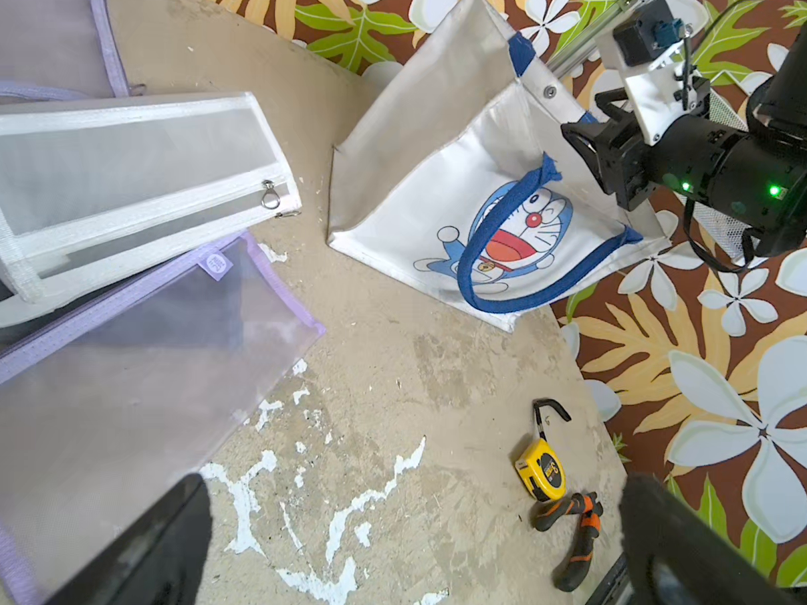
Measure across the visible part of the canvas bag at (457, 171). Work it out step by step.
True span ≈ 29.8 cm
Edges: (380, 95), (576, 290)
Span in pixels = √((576 − 380)² + (290 − 95)²) = 276 px
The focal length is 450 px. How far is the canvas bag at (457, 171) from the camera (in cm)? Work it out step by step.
Depth = focal length × true span / span in pixels = 450 × 29.8 / 276 = 48.6 cm
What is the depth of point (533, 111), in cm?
36.2
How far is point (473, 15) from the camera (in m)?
0.425
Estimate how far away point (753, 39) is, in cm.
68.4
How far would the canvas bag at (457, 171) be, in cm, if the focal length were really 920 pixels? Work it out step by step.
Depth = focal length × true span / span in pixels = 920 × 29.8 / 276 = 99.3 cm
